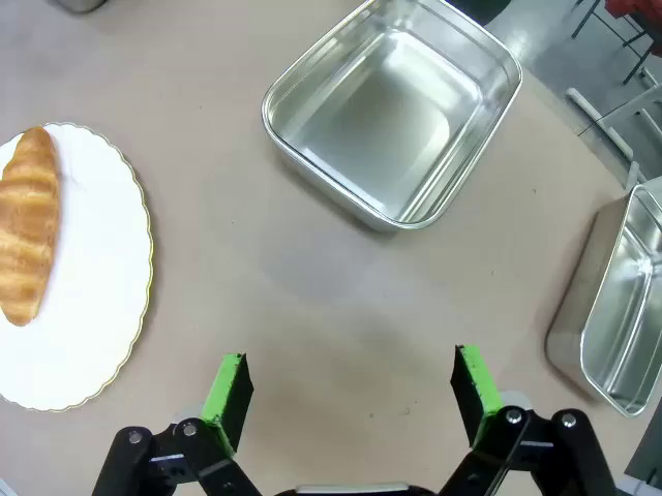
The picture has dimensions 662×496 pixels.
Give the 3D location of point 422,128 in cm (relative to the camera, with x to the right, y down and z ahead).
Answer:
(7.1, -9.9, 27.5)

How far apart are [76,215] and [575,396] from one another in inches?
17.03

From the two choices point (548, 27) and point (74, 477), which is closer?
point (74, 477)

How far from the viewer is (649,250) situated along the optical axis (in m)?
0.287

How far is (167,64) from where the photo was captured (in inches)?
10.22

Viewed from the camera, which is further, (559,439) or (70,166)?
(70,166)

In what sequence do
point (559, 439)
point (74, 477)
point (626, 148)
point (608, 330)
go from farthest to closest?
point (626, 148) → point (608, 330) → point (74, 477) → point (559, 439)

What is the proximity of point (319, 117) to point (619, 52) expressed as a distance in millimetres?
2337

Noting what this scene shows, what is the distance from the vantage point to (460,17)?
9.51 inches

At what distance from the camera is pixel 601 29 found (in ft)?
4.842

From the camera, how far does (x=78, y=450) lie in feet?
0.699

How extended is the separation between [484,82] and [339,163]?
0.144 m

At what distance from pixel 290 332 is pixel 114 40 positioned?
297mm

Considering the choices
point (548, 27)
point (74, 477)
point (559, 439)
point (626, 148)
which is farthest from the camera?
point (548, 27)

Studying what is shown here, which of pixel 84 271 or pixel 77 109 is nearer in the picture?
pixel 84 271

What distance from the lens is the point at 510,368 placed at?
26.0 centimetres

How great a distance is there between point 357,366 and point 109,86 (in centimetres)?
29.8

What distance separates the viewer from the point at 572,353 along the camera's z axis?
0.743 feet

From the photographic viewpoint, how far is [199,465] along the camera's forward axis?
80mm

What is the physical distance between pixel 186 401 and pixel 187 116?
208mm

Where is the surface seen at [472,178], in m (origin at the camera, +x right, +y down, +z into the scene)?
(0.110, -0.061, 0.276)

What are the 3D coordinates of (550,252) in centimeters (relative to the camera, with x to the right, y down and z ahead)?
(18.3, -0.2, 27.7)

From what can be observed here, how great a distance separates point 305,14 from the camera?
279mm
